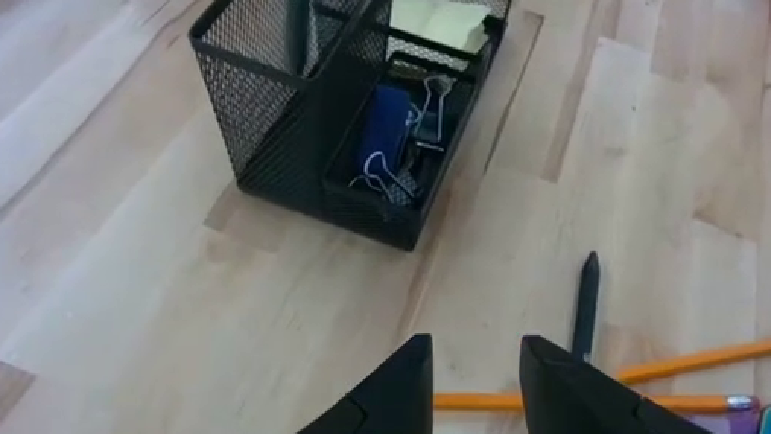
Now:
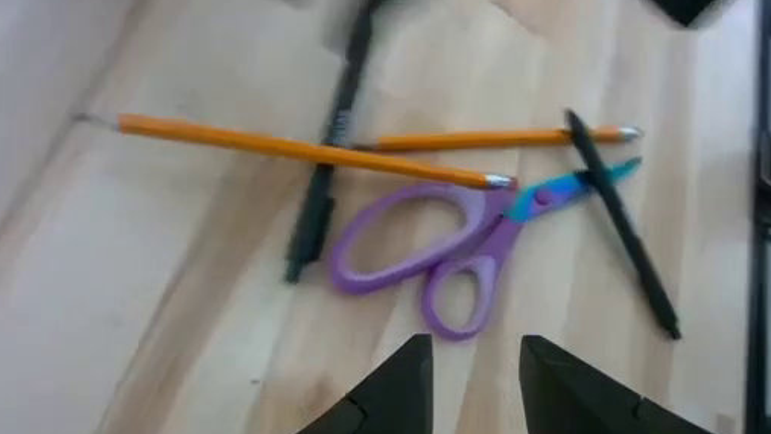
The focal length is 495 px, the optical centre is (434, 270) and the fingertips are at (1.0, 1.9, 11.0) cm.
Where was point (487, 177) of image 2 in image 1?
[727, 401]
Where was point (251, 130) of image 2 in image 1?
[504, 385]
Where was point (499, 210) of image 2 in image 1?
out of view
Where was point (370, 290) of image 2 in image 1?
out of view
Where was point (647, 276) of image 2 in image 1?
out of view
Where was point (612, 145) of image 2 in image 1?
out of view
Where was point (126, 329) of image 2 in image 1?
out of view
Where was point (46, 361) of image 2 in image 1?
out of view
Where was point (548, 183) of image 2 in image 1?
out of view
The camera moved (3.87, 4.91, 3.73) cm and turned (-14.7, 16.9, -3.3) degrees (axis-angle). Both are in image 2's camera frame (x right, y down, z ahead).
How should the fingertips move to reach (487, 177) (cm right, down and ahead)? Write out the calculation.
Same point in image 1: (727, 401)
Lens distortion: small
With the camera's turn undone = (727, 401) rotated by (14.7, -16.9, 3.3) degrees = (545, 274)
Disparity in y = 274 − 177 = 97 px
Pixels from centre = 274 − 270 = 4 px
Depth = (focal length × move down − pixels from centre × move ahead) ÷ disparity = (495 × 4.91 − 4 × 3.73) ÷ 97 = (2430.45 − 14.92) ÷ 97 = 2415.53 ÷ 97 = 24.9 cm
Right of the camera = (x − centre x) × depth ÷ focal length = (487 − 434) × 24.9 ÷ 495 = 2.7 cm
Down from the camera = (y − centre y) × depth ÷ focal length = (177 − 270) × 24.9 ÷ 495 = -4.7 cm
From the fingertips = (right, down, depth) − fingertips = (2.7, -4.7, 24.9) − (1.0, 1.9, 11.0) = (1.7, -6.6, 13.9) cm
Would closing now pinch that exact spot? no
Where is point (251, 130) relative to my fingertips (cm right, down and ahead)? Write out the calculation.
Same point in image 1: (504, 385)
Lens distortion: small
With the camera's turn undone = (504, 385) rotated by (14.7, -16.9, 3.3) degrees = (353, 255)
Disparity in y = 255 − 130 = 125 px
Pixels from centre = 255 − 270 = -15 px
Depth = (focal length × move down − pixels from centre × move ahead) ÷ disparity = (495 × 4.91 − (-15) × 3.73) ÷ 125 = (2430.45 − (-55.95)) ÷ 125 = 2486.4 ÷ 125 = 19.9 cm
Right of the camera = (x − centre x) × depth ÷ focal length = (251 − 434) × 19.9 ÷ 495 = -7.4 cm
Down from the camera = (y − centre y) × depth ÷ focal length = (130 − 270) × 19.9 ÷ 495 = -5.6 cm
From the fingertips = (right, down, depth) − fingertips = (-7.4, -5.6, 19.9) − (1.0, 1.9, 11.0) = (-8.4, -7.5, 8.9) cm
Would closing now pinch that exact spot? no
